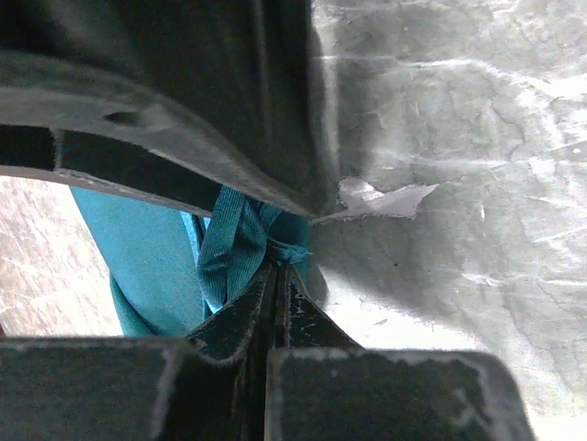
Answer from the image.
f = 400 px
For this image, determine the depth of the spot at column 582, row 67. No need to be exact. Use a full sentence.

The estimated depth of the spot at column 582, row 67 from the camera is 0.10 meters.

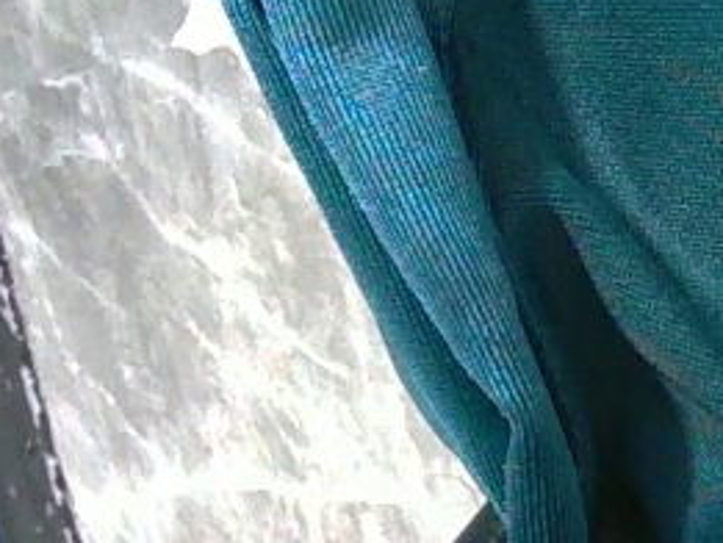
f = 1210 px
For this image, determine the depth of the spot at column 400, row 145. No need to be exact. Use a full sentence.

The estimated depth of the spot at column 400, row 145 from the camera is 0.12 meters.

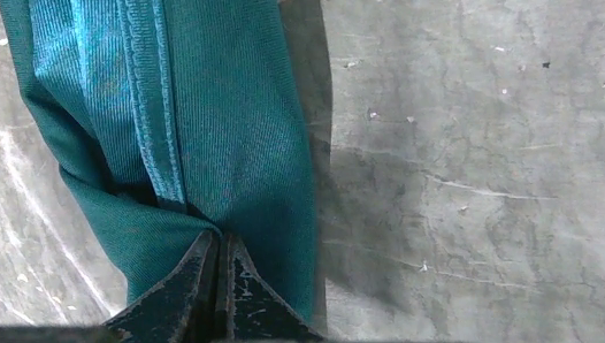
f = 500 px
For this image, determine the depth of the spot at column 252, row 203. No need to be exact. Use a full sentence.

The estimated depth of the spot at column 252, row 203 from the camera is 0.13 meters.

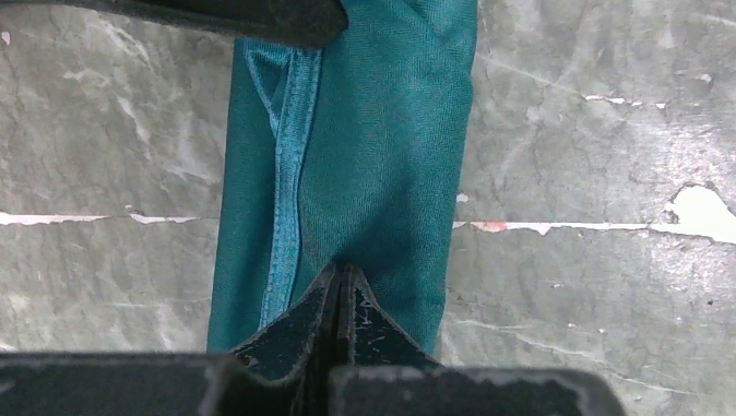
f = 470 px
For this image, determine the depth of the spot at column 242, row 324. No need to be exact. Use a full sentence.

The estimated depth of the spot at column 242, row 324 from the camera is 0.16 meters.

